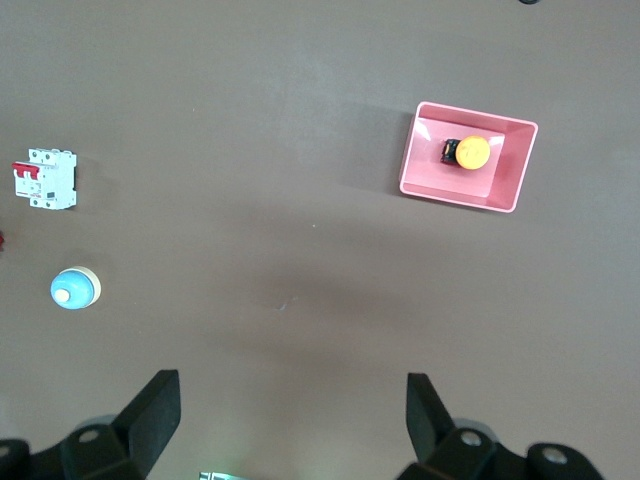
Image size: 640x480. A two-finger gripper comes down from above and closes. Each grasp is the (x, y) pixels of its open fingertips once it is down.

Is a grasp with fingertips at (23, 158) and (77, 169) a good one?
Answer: Yes

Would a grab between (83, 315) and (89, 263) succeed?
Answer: Yes

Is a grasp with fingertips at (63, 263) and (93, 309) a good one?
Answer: Yes

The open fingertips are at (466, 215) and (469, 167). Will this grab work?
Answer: No

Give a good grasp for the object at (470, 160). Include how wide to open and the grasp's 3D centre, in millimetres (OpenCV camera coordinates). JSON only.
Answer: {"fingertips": [[463, 177], [466, 127]], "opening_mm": 60, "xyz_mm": [176, -109, 475]}

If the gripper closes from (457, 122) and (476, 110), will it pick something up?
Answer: No

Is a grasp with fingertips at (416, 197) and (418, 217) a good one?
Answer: No

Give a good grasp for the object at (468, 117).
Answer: [[464, 127], [469, 105]]

